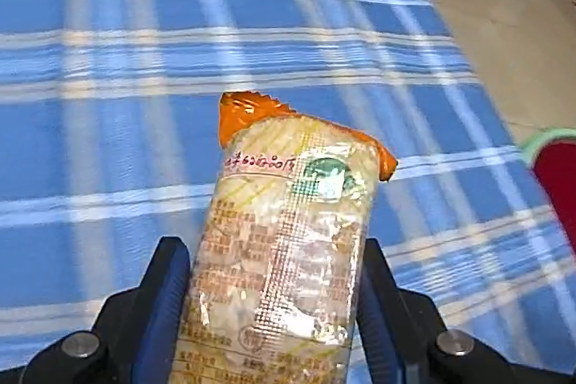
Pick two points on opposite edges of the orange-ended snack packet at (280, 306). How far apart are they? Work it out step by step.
True size ≈ 3.7 cm
Edges: (188, 288), (353, 321)
Size in the image = sqrt((353 - 188)^2 + (321 - 288)^2) = 168 px
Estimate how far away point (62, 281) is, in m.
0.173
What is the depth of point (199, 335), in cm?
9.9
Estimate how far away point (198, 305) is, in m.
0.102
